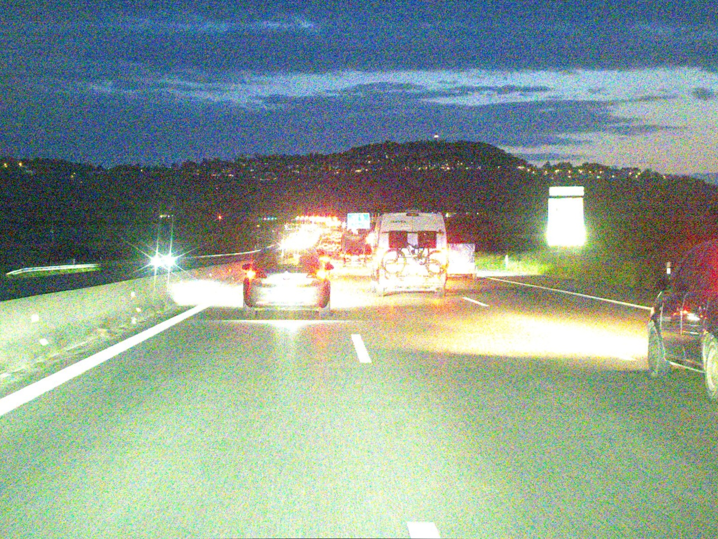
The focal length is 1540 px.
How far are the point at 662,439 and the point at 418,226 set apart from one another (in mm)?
31004

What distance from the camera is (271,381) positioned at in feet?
57.8

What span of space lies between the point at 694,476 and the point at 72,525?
428 cm

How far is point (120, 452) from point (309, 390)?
17.3 feet

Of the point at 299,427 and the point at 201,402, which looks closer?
the point at 299,427

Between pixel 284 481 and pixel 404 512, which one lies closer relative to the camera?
pixel 404 512

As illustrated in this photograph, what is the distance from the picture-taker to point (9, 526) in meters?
8.47

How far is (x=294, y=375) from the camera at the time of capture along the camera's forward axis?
59.9 ft

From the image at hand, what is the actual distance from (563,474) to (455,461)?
0.94 meters

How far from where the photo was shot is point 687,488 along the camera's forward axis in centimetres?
982

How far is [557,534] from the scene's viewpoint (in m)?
8.32

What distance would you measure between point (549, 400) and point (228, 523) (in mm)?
7499

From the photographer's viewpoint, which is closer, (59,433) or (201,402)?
(59,433)

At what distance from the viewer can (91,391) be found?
16.0 meters

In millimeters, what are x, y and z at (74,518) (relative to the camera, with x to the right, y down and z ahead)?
(-1619, 1403, 8719)

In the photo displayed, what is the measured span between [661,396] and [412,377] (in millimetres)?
3418

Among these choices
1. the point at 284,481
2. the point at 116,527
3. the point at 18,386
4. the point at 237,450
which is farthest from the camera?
the point at 18,386

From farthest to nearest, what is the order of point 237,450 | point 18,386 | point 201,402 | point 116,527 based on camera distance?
point 18,386 → point 201,402 → point 237,450 → point 116,527

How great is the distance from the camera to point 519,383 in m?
17.3

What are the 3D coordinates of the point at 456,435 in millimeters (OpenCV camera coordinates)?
(809, 1367, 12820)

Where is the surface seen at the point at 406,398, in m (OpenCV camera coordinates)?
(0.49, 1.30, 15.64)

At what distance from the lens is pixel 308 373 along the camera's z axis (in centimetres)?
1853

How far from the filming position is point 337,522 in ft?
28.2
